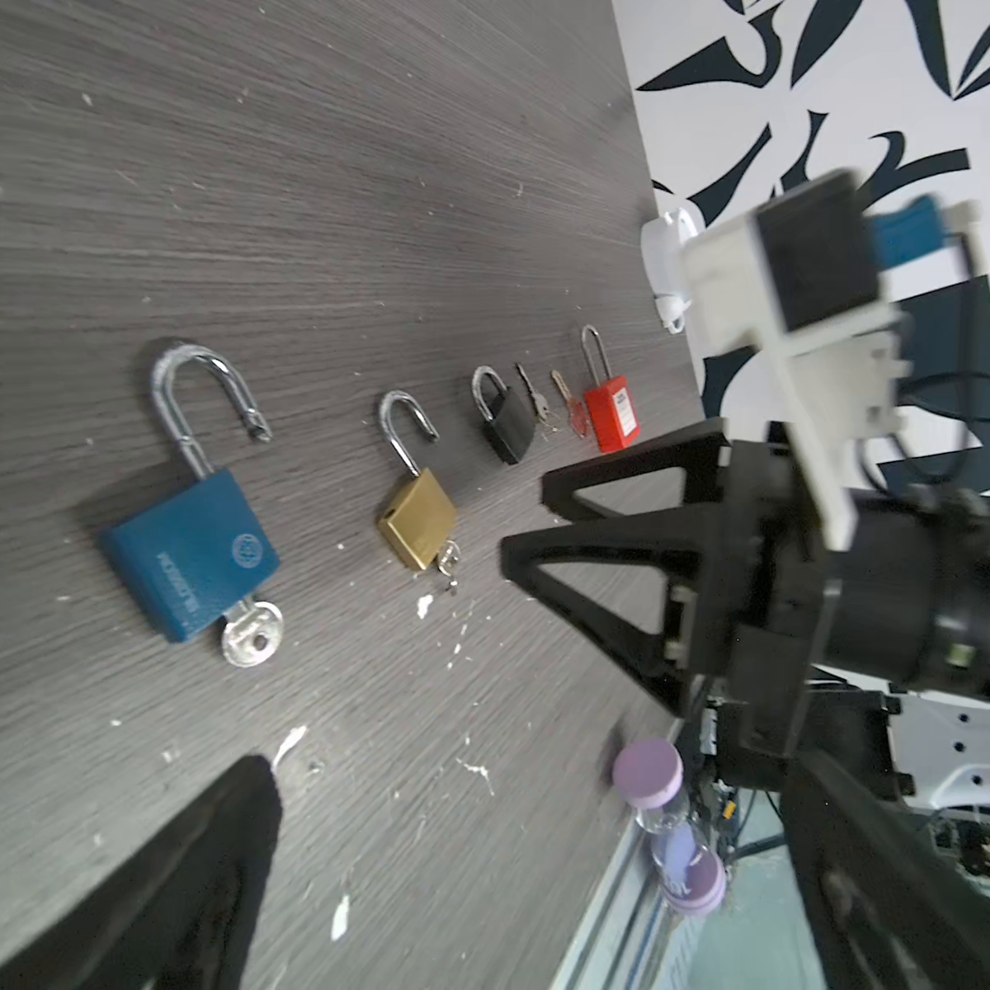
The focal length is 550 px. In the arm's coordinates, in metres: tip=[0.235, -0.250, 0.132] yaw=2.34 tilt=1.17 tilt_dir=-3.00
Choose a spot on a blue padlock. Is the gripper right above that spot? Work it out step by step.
Blue padlock: pixel (195, 558)
Spot straight below the gripper: (179, 760)
Error right in the picture ≈ -0.014 m (measured in the arm's xy plane; from this camera angle, the point appears right of the landing spot)
Error up in the picture ≈ 0.050 m
Picture right, in the arm's axes = (cos(yaw), sin(yaw)) = (cos(2.34), sin(2.34)) = (-0.696, 0.718)
Picture up, in the arm's axes = (-sin(yaw), cos(yaw)) = (-0.718, -0.696)
Move = error right * picture right + error up * picture up = -0.014 * (-0.696, 0.718) + 0.050 * (-0.718, -0.696) = (-0.026, -0.045) m
New position = tip + move = (0.235, -0.250) + (-0.026, -0.045) = (0.209, -0.295) m
Distance to move = sqrt((-0.026)^2 + (-0.045)^2) = 0.052 m
Lined up (within 0.02 m)? 0.052 >= 0.02, so no
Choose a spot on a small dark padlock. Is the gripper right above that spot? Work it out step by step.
Small dark padlock: pixel (508, 414)
Spot straight below the gripper: (179, 760)
Error right in the picture ≈ 0.134 m
Error up in the picture ≈ 0.154 m
Picture right, in the arm's axes = (cos(yaw), sin(yaw)) = (cos(2.34), sin(2.34)) = (-0.696, 0.718)
Picture up, in the arm's axes = (-sin(yaw), cos(yaw)) = (-0.718, -0.696)
Move = error right * picture right + error up * picture up = 0.134 * (-0.696, 0.718) + 0.154 * (-0.718, -0.696) = (-0.204, -0.011) m
New position = tip + move = (0.235, -0.250) + (-0.204, -0.011) = (0.031, -0.261) m
Distance to move = sqrt((-0.204)^2 + (-0.011)^2) = 0.204 m
Lined up (within 0.02 m)? 0.204 >= 0.02, so no
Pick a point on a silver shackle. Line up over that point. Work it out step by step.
Silver shackle: pixel (189, 352)
Spot straight below the gripper: (179, 760)
Error right in the picture ≈ -0.026 m
Error up in the picture ≈ 0.110 m
Picture right, in the arm's axes = (cos(yaw), sin(yaw)) = (cos(2.34), sin(2.34)) = (-0.696, 0.718)
Picture up, in the arm's axes = (-sin(yaw), cos(yaw)) = (-0.718, -0.696)
Move = error right * picture right + error up * picture up = -0.026 * (-0.696, 0.718) + 0.110 * (-0.718, -0.696) = (-0.061, -0.095) m
New position = tip + move = (0.235, -0.250) + (-0.061, -0.095) = (0.174, -0.345) m
Distance to move = sqrt((-0.061)^2 + (-0.095)^2) = 0.113 m
Lined up to begin with (within 0.02 m)? 0.113 >= 0.02, so no
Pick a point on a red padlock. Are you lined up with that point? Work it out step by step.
Red padlock: pixel (607, 400)
Spot straight below the gripper: (179, 760)
Error right in the picture ≈ 0.239 m
Error up in the picture ≈ 0.205 m
Picture right, in the arm's axes = (cos(yaw), sin(yaw)) = (cos(2.34), sin(2.34)) = (-0.696, 0.718)
Picture up, in the arm's axes = (-sin(yaw), cos(yaw)) = (-0.718, -0.696)
Move = error right * picture right + error up * picture up = 0.239 * (-0.696, 0.718) + 0.205 * (-0.718, -0.696) = (-0.314, 0.029) m
New position = tip + move = (0.235, -0.250) + (-0.314, 0.029) = (-0.079, -0.221) m
Distance to move = sqrt((-0.314)^2 + 0.029^2) = 0.315 m
Lined up (within 0.02 m)? 0.315 >= 0.02, so no
